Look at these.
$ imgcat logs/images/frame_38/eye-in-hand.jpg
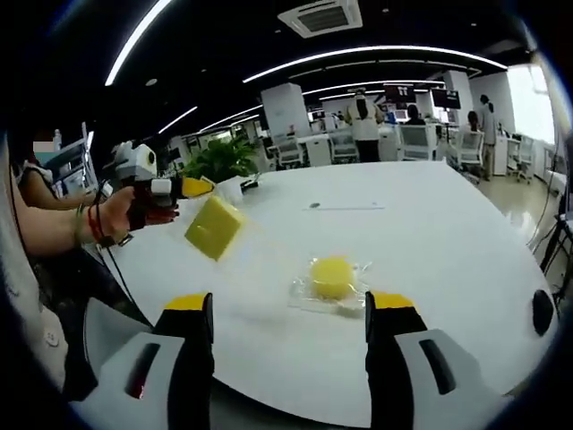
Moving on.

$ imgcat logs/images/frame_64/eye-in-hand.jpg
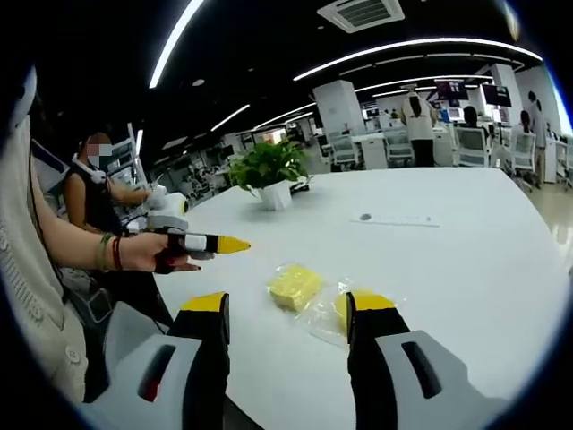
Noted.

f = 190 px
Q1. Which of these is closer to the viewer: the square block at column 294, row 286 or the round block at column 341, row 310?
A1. The round block

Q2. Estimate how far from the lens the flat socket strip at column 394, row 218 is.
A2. About 0.517 m

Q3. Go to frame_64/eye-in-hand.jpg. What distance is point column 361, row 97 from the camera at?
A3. About 5.190 m

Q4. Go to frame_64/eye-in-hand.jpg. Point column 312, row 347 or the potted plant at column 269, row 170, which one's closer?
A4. Point column 312, row 347

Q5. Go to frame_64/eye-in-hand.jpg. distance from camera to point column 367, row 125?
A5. About 5.016 m

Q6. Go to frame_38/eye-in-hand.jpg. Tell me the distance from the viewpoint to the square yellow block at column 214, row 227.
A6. About 0.278 m

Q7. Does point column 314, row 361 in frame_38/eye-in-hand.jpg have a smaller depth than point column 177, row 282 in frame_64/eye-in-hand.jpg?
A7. Yes

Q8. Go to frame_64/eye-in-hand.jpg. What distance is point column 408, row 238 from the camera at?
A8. About 0.411 m

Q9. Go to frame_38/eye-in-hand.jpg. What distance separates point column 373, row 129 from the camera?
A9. About 2.398 m

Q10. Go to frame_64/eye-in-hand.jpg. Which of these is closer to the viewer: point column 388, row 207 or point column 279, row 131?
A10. Point column 388, row 207

